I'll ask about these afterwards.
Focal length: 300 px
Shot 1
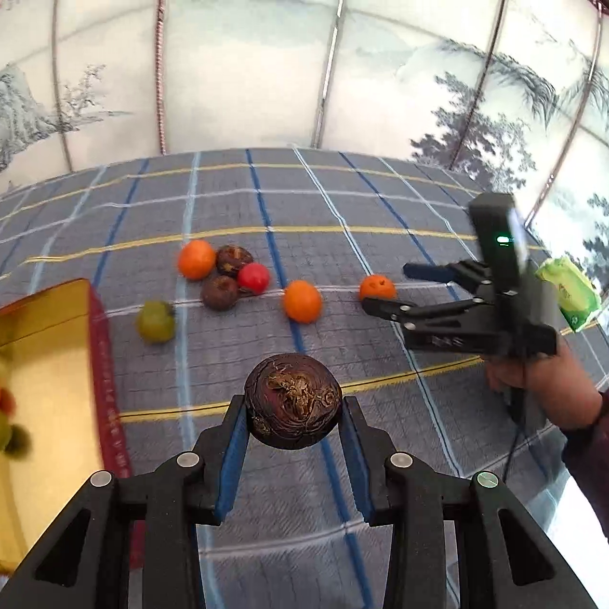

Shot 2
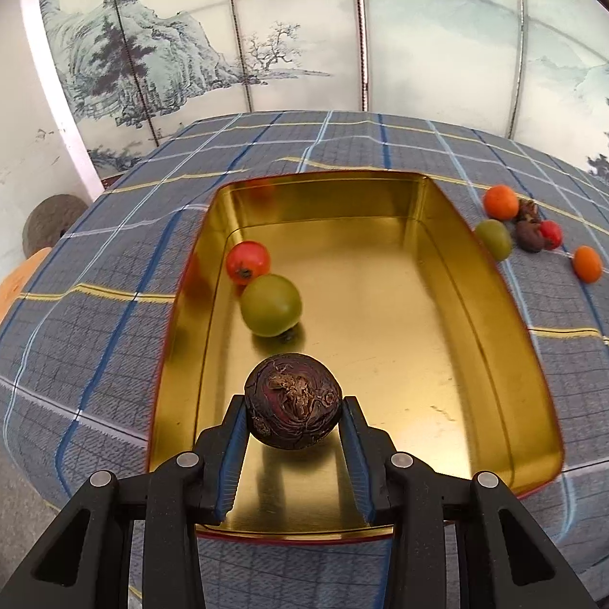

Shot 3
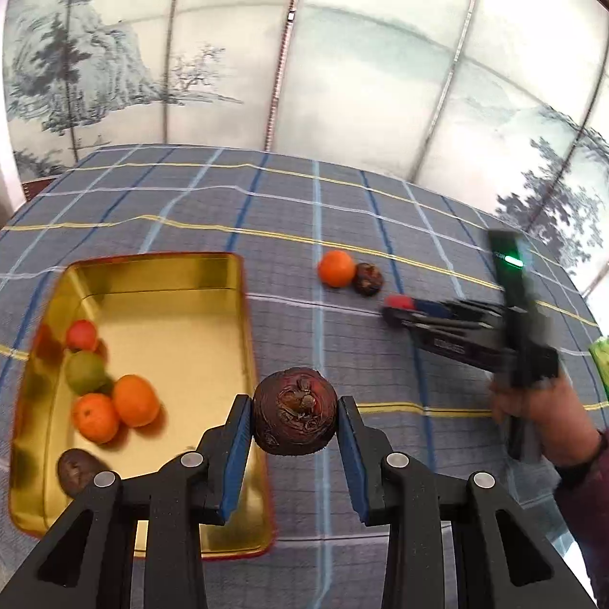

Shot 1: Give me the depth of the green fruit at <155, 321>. 0.22 metres or so.
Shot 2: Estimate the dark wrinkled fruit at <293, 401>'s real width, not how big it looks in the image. About 0.04 metres.
